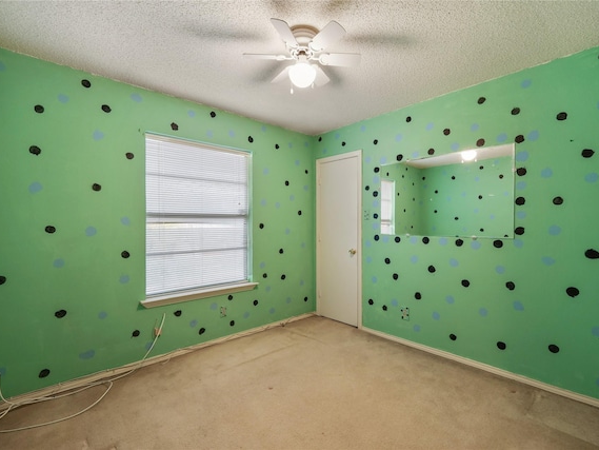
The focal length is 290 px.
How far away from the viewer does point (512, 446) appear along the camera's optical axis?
1.62 metres

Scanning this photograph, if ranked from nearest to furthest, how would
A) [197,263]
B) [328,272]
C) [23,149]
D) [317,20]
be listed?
[317,20] < [23,149] < [197,263] < [328,272]

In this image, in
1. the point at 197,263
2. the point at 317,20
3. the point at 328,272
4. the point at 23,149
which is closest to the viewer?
the point at 317,20

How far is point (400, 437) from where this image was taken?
1.70m

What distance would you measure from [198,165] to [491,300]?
2976 millimetres

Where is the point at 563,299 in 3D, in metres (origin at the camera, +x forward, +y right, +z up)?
(2.06, 1.92, -0.54)

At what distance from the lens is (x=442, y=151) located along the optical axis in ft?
8.98

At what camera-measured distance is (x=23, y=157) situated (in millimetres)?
2097

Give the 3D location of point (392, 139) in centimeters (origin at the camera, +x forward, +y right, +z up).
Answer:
(313, 101, 92)

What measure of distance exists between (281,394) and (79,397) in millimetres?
1454

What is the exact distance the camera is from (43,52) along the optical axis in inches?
82.3

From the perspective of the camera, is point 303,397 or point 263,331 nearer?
point 303,397

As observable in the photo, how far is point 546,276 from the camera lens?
2138 millimetres

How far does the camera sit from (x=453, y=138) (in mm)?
2661

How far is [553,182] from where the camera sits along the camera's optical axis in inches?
83.0

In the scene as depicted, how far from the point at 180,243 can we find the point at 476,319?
2.80 metres

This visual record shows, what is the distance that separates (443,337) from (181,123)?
3231 mm

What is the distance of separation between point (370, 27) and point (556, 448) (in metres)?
2.67

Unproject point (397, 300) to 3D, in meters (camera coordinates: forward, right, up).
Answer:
(3.08, 1.05, -0.81)

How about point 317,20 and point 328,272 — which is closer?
point 317,20

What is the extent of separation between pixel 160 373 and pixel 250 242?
4.90 feet

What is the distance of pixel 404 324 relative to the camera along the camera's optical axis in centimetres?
301

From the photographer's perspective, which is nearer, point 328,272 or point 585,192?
point 585,192
